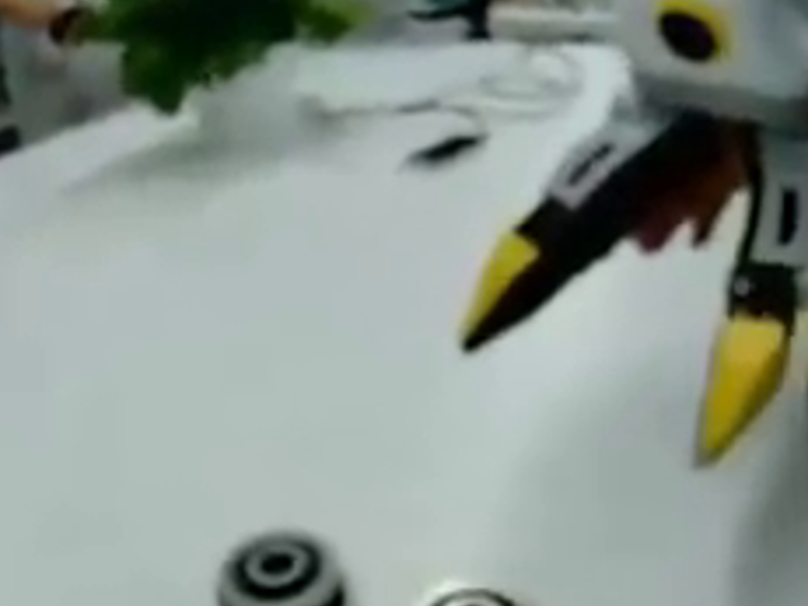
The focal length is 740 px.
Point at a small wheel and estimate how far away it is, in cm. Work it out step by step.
Location: (278, 583)
Edges: (218, 590), (344, 590)
Size in the image = 344 − 218 = 126 px
Actual size ≈ 4.1 cm
Distance from the camera = focal length × actual size / size in the image = 740 × 4.1 / 126 = 24.1 cm
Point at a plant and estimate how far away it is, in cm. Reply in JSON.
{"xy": [201, 8], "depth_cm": 75.0}
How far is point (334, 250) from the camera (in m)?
0.542
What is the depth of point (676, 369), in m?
0.358
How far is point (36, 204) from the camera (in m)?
0.817
